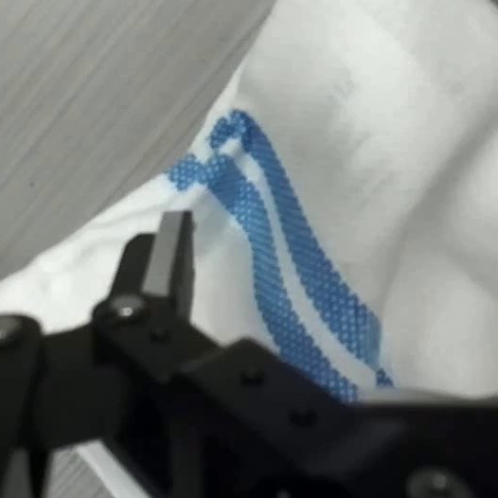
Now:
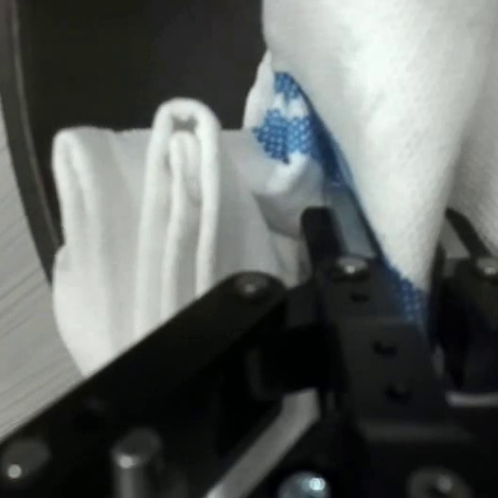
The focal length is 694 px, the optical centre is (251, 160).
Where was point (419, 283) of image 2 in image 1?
moved
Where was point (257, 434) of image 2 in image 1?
on the gripper
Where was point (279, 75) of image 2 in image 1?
moved
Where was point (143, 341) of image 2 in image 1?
on the gripper
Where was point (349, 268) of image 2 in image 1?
on the gripper
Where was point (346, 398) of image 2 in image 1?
on the gripper
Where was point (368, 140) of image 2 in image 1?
moved
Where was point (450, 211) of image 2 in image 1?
moved
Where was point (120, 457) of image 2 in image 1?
on the gripper
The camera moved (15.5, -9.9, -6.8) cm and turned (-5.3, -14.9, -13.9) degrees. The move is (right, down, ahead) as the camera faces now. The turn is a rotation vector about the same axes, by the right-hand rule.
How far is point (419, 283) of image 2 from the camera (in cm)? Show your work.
In image 1: it moved, so can't triangulate
Depth by eye ~ 13.7 cm
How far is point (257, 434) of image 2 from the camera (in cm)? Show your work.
In image 1: it moves with the camera, so can't triangulate
Depth by eye ~ 12.1 cm
